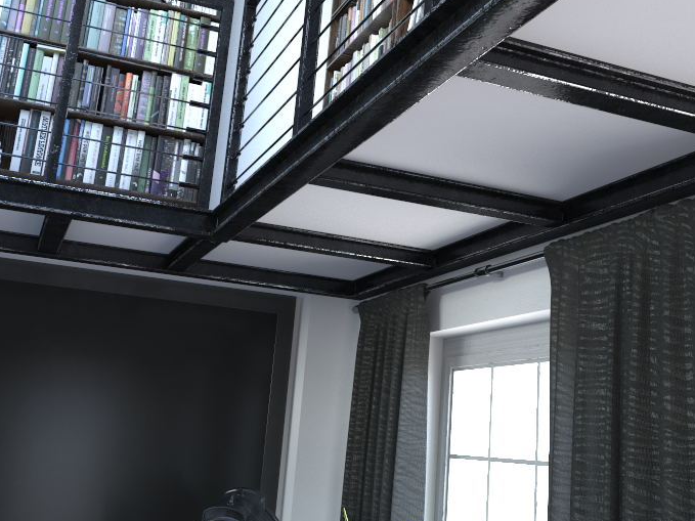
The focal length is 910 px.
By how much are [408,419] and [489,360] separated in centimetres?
38

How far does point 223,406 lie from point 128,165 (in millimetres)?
1184

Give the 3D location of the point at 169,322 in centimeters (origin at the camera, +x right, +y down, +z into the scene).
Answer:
(-81, 28, 419)

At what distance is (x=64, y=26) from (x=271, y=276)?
4.64ft

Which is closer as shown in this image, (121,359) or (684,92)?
(684,92)

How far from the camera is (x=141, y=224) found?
315 centimetres

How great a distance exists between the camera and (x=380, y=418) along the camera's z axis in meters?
3.67

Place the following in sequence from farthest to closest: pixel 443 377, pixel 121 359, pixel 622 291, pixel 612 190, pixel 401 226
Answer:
pixel 121 359
pixel 443 377
pixel 401 226
pixel 612 190
pixel 622 291

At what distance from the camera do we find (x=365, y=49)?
4.08 meters

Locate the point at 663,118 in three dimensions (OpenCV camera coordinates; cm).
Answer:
(65, -29, 181)

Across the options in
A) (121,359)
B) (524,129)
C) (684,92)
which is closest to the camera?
(684,92)

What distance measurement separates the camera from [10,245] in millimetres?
3843

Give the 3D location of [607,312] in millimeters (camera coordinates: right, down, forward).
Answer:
(700, 141, 2426)

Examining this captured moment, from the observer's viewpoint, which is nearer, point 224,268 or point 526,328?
point 526,328

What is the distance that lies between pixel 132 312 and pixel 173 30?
4.18 feet

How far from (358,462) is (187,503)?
32.1 inches

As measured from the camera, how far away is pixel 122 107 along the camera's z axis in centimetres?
389

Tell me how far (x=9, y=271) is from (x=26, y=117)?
0.69 m

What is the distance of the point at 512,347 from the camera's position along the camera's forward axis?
3.28 metres

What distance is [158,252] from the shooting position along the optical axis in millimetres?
4014

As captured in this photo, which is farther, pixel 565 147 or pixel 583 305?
pixel 583 305

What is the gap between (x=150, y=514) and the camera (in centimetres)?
404

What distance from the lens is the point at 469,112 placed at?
205 cm
